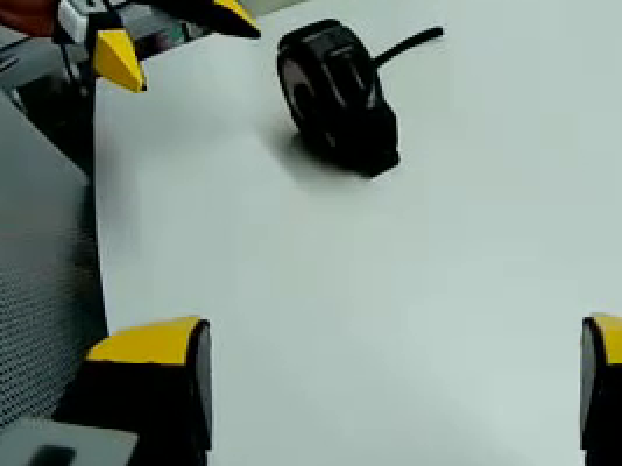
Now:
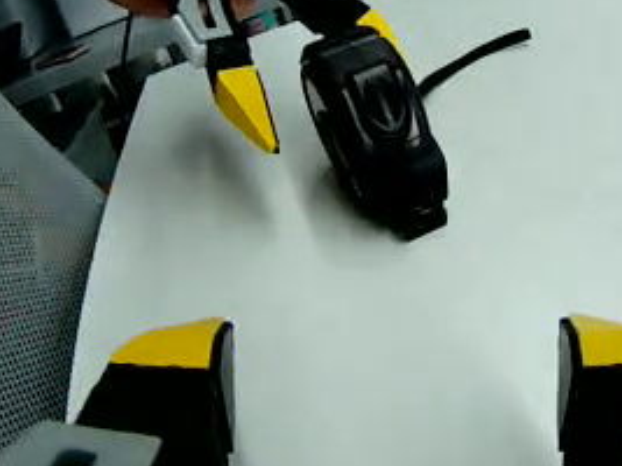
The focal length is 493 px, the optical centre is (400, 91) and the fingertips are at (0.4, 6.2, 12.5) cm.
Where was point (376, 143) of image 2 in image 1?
[349, 104]
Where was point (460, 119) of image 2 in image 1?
[395, 99]
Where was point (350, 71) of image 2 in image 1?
[327, 50]
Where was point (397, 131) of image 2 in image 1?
[364, 96]
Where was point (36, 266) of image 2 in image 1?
[42, 240]
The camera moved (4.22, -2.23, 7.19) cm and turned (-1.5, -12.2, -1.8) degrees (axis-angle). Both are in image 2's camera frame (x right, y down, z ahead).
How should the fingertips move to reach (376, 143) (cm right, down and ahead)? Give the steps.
Match in image 1: (349, 104)
Lens distortion: small
With the camera's turn undone = (349, 104) rotated by (1.5, 12.2, 1.8) degrees = (454, 91)
Parallax in x = 454 - 376 = 78 px
Pixels from centre = 454 - 400 = 54 px
Depth = (focal length * move right - pixels from centre * move ahead) / parallax = (493 * 4.22 - 54 * 7.19) / 78 = (2080.46 - 388.26) / 78 = 1692.2 / 78 = 21.7 cm
Right of the camera = (x - centre x) * depth / focal length = (376 - 400) * 21.7 / 493 = -1.1 cm
Down from the camera = (y - centre y) * depth / focal length = (143 - 91) * 21.7 / 493 = 2.3 cm
From the fingertips = (right, down, depth) - fingertips = (-1.1, 2.3, 21.7) - (0.4, 6.2, 12.5) = (-1.5, -3.9, 9.2) cm
Would the fingertips close on that exact spot? no
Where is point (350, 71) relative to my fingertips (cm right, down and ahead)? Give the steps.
Match in image 1: (327, 50)
Lens distortion: small
With the camera's turn undone = (327, 50) rotated by (1.5, 12.2, 1.8) degrees = (434, 37)
Parallax in x = 434 - 350 = 84 px
Pixels from centre = 434 - 400 = 34 px
Depth = (focal length * move right - pixels from centre * move ahead) / parallax = (493 * 4.22 - 34 * 7.19) / 84 = (2080.46 - 244.46) / 84 = 1836 / 84 = 21.9 cm
Right of the camera = (x - centre x) * depth / focal length = (350 - 400) * 21.9 / 493 = -2.2 cm
Down from the camera = (y - centre y) * depth / focal length = (71 - 91) * 21.9 / 493 = -0.9 cm
From the fingertips = (right, down, depth) - fingertips = (-2.2, -0.9, 21.9) - (0.4, 6.2, 12.5) = (-2.6, -7.1, 9.4) cm
Would the fingertips close on that exact spot? no
